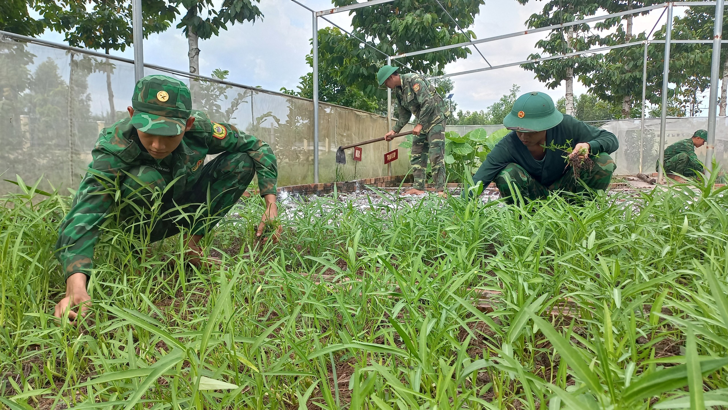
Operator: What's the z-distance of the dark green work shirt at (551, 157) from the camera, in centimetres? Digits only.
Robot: 290.7
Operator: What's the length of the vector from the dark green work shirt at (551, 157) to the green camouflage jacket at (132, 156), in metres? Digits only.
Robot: 2.155
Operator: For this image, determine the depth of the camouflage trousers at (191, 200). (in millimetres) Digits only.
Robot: 2432
